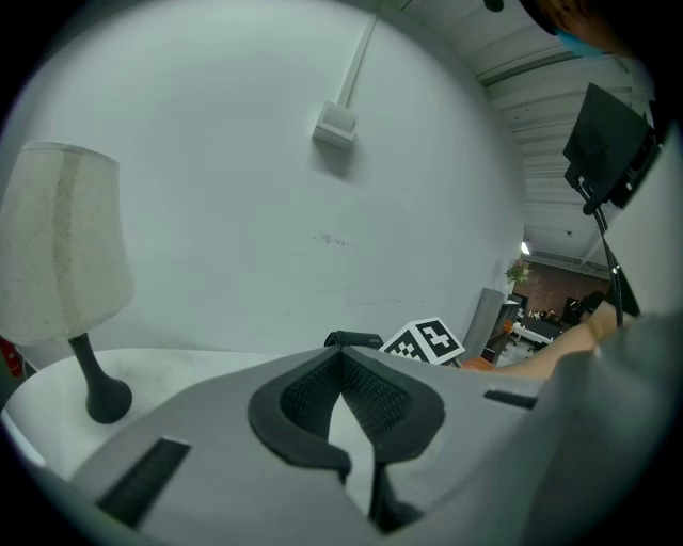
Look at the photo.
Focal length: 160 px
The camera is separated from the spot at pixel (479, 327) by 750 millimetres.
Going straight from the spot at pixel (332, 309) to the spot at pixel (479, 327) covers 936 millimetres.
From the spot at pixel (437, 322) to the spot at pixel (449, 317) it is 609 millimetres.
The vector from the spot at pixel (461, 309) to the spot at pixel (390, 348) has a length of 743 millimetres.
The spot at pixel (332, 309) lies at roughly 414 millimetres from the camera.
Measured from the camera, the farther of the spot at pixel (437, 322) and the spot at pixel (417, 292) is the spot at pixel (417, 292).
